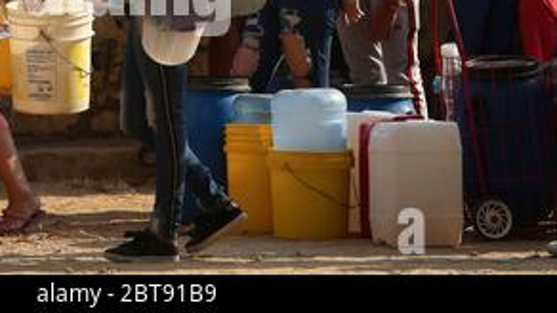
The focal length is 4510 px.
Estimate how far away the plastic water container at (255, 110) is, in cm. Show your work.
Edges: (232, 108), (271, 108)
True size ≈ 16.1 cm
Size in the image = 271 - 232 = 39 px
Depth = focal length × true size / size in the image = 4510 × 16.1 / 39 = 1861.8 cm
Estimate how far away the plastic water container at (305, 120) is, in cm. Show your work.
Edges: (271, 121), (347, 121)
True size ≈ 31.1 cm
Size in the image = 347 - 271 = 76 px
Depth = focal length × true size / size in the image = 4510 × 31.1 / 76 = 1845.5 cm
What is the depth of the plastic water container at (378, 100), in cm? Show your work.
Edges: (346, 97), (414, 100)
True size ≈ 28.9 cm
Size in the image = √((414 - 346)² + (100 - 97)²) = 68 px
Depth = focal length × true size / size in the image = 4510 × 28.9 / 68 = 1916.8 cm
